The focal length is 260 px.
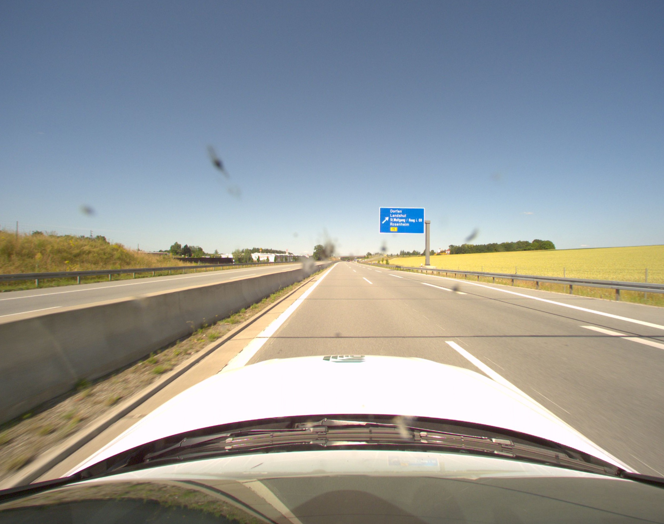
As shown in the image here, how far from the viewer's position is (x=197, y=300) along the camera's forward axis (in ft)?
19.1

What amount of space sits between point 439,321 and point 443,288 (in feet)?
26.8

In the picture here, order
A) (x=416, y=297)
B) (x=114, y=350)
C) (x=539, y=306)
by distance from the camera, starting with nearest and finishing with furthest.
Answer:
(x=114, y=350)
(x=539, y=306)
(x=416, y=297)

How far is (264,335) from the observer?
528cm

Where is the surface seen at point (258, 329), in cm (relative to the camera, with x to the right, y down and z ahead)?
(-164, 148, 581)

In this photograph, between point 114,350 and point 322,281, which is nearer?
point 114,350

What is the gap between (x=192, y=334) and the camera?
203 inches

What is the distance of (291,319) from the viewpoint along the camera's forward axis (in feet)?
21.8

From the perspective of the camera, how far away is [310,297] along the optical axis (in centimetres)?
1046

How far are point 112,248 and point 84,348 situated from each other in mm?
28280

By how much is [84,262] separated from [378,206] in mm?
33320

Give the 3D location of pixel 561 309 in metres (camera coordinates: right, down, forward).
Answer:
(7.14, 1.44, 7.74)

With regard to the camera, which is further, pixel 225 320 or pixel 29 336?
pixel 225 320

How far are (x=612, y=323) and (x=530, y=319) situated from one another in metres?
1.63

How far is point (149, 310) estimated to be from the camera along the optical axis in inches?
173

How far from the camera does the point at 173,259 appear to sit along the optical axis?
33.3 metres

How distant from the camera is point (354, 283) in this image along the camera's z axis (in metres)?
16.8

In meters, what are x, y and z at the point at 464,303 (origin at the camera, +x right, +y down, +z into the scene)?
(4.63, 1.43, 8.84)

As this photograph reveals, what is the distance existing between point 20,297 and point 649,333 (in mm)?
19284

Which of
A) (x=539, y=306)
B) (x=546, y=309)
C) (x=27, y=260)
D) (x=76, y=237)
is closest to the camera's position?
(x=546, y=309)

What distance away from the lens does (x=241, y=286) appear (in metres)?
8.28

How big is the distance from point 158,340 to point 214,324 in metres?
1.74

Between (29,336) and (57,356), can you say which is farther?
(57,356)
